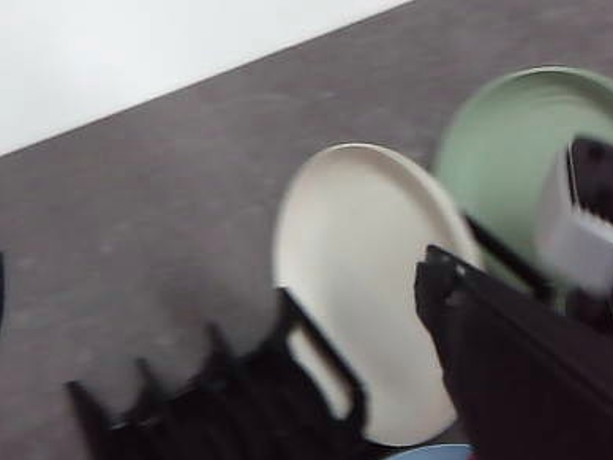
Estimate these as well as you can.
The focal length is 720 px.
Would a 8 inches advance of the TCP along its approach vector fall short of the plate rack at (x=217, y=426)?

yes

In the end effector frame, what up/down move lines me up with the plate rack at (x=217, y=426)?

12.8 inches down

